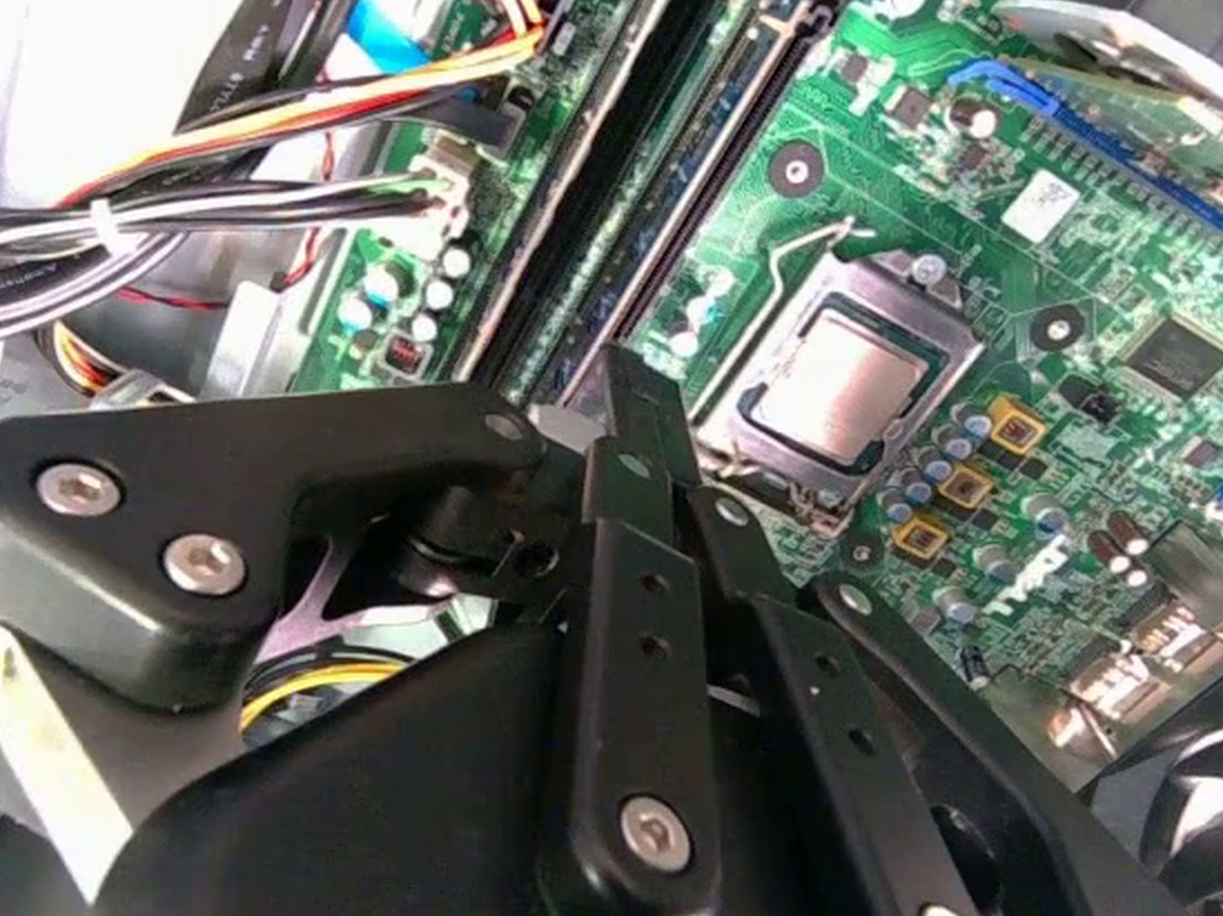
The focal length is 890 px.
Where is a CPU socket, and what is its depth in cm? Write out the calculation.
Pixel: (854, 362)
Edge pixels: (748, 487), (912, 287)
Apparent size = sqrt((912 - 748)^2 + (487 - 287)^2) = 259 px
Physical size: about 6.3 cm
Distance from the camera = focal length * physical size / apparent size = 890 * 6.3 / 259 = 21.6 cm
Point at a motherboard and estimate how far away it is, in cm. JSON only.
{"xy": [927, 210], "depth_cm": 19.5}
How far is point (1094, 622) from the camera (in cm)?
25.1
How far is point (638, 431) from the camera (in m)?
0.142
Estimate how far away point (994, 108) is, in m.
0.175
